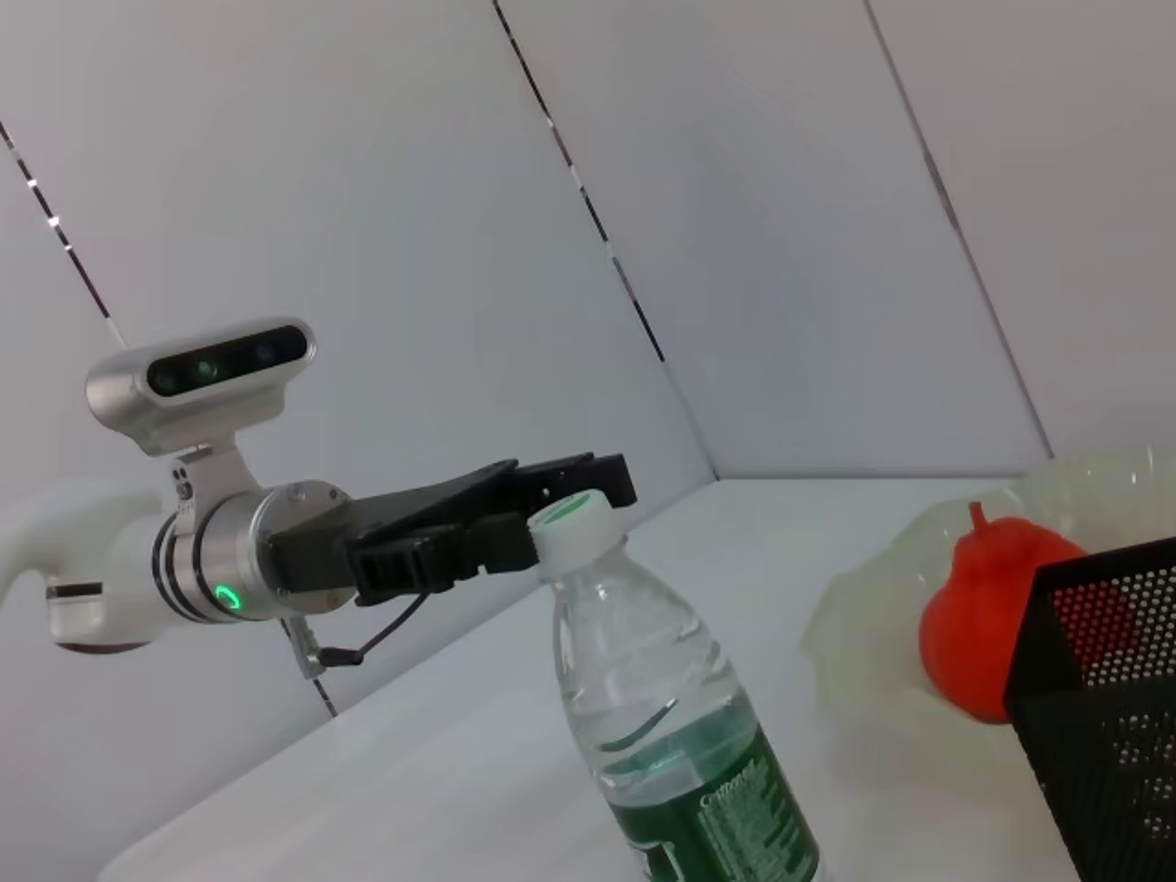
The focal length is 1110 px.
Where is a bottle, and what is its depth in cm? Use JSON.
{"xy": [675, 734], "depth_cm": 36.2}
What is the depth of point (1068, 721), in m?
0.269
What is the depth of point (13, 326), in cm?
81.3
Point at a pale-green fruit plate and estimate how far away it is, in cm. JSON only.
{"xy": [864, 616], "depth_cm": 52.8}
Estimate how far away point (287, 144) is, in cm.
88.8
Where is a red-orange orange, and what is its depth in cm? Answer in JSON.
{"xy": [978, 616], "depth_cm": 45.4}
